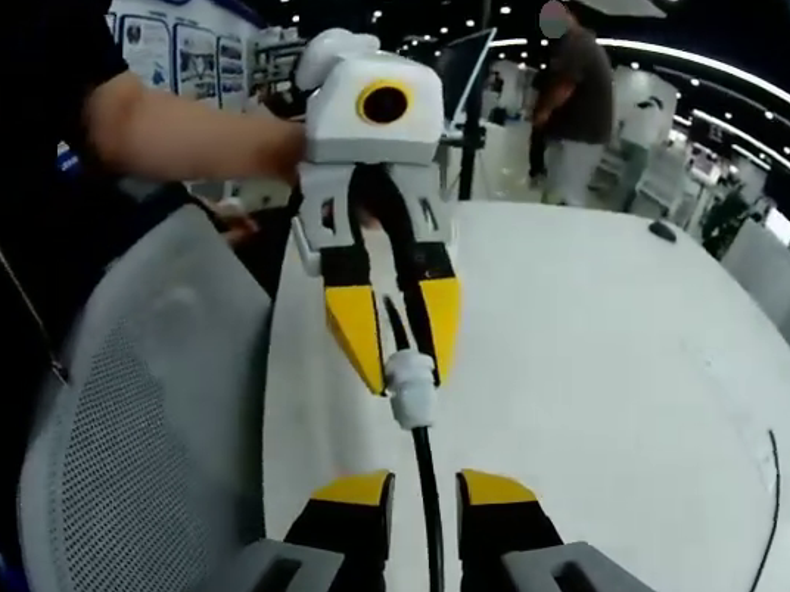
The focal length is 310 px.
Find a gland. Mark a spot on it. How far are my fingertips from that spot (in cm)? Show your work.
Where the fingertips would meet: at (420, 463), depth ≈ 12.5 cm
Gland: at (410, 386), depth ≈ 12.0 cm
Forward = object depth - fingertip depth = 12.0 - 12.5 = -0.5 cm
Right of the fingertips ≈ -0.4 cm
Down from the fingertips ≈ -3.6 cm
Straight-line distance = √(forward² + right² + down²) = √((-0.5)² + (-0.4)² + (-3.6)²) = 3.7 cm
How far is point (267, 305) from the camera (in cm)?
35.9
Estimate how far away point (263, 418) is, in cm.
27.4
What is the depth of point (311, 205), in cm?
14.6
